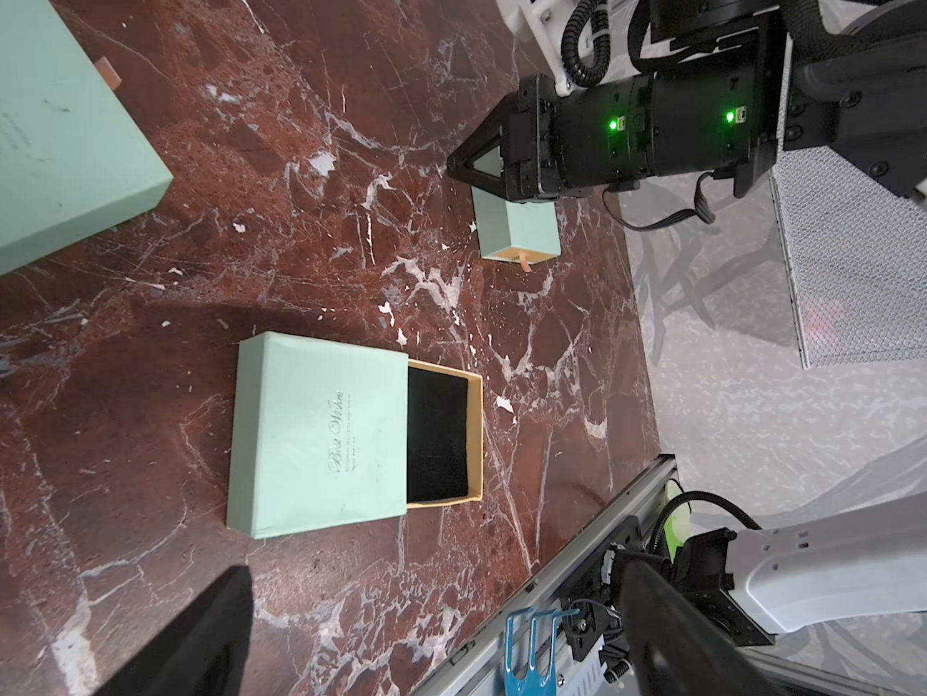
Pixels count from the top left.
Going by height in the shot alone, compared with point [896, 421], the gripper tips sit lower.
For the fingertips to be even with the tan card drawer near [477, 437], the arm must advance 0.194 m.
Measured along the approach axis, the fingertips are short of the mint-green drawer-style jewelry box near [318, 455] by 0.107 m.
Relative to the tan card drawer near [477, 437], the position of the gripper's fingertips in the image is lower.
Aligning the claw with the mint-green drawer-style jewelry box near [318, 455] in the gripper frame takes 0.060 m left and 0.055 m down.
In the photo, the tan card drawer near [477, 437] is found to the right of the gripper.
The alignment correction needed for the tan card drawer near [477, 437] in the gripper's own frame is 0.032 m right and 0.111 m down.
